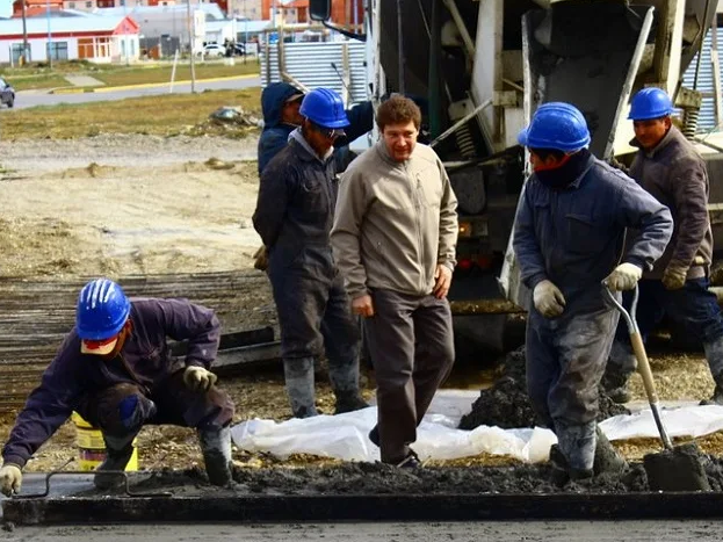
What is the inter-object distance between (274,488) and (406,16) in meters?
4.31

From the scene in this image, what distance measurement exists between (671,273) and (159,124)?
30055 millimetres

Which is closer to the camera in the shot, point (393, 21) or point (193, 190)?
point (393, 21)

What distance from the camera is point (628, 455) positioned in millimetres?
8364

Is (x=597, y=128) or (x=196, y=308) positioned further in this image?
(x=597, y=128)

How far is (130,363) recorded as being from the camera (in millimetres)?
7128

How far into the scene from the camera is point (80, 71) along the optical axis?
7913 centimetres

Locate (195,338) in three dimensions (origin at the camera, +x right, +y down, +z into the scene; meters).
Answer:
(-0.73, 0.29, 7.22)

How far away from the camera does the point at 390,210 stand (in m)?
7.72

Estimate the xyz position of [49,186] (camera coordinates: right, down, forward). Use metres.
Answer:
(-4.54, -1.23, 24.00)

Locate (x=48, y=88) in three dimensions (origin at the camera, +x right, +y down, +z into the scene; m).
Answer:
(-12.00, -6.97, 63.28)

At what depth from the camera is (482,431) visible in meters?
8.39

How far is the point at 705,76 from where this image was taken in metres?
24.4

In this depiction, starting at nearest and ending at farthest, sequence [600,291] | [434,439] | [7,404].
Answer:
1. [600,291]
2. [434,439]
3. [7,404]

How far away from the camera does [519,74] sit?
9.88 metres

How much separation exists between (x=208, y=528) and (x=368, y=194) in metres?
1.87

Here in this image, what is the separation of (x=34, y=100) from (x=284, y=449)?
4878 centimetres

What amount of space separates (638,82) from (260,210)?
2530 mm

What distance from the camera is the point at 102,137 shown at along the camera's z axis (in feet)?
115

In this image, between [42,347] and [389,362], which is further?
[42,347]

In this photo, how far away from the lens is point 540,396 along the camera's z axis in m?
7.42

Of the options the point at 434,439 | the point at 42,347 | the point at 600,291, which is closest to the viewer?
the point at 600,291

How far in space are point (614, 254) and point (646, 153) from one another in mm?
2007
